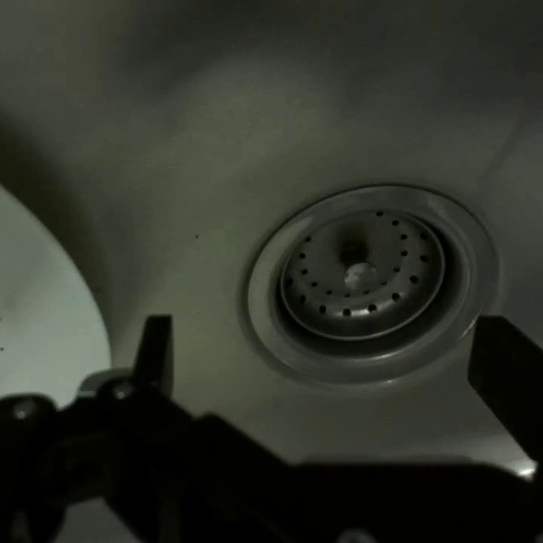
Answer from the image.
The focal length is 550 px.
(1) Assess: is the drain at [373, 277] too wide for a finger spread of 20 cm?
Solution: Nope
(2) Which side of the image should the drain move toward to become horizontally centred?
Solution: Left
